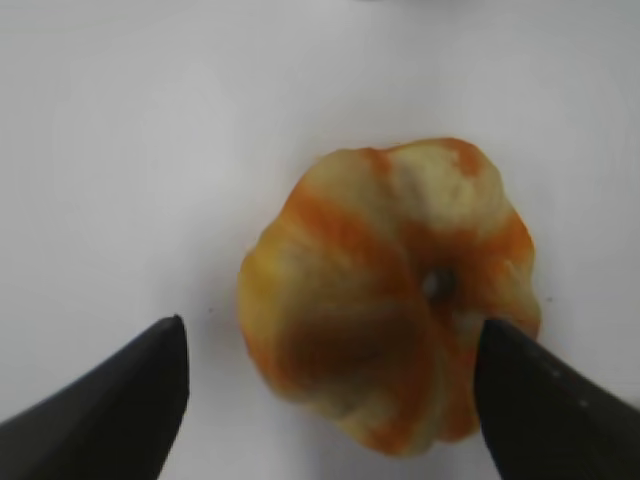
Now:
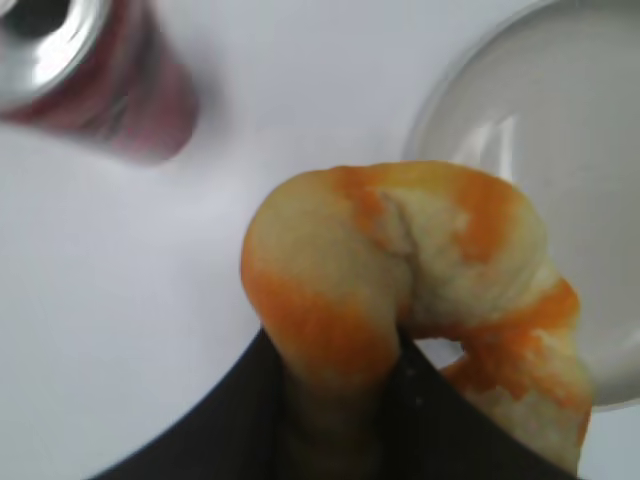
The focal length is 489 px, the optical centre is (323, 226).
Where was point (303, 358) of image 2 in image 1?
moved
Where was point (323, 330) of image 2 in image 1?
moved
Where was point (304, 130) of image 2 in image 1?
out of view
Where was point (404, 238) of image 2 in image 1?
moved
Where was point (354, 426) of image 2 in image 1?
moved
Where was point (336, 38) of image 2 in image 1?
out of view
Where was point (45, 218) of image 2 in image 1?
out of view
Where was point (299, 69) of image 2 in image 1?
out of view
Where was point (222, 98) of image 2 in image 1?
out of view
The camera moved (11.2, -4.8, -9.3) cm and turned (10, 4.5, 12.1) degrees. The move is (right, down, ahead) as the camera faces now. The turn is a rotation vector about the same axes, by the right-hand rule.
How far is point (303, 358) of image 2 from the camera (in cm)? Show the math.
Match in image 1: it moved, so can't triangulate
Depth ≈ 8.9 cm
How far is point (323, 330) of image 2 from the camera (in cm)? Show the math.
Match in image 1: it moved, so can't triangulate
Depth ≈ 8.8 cm
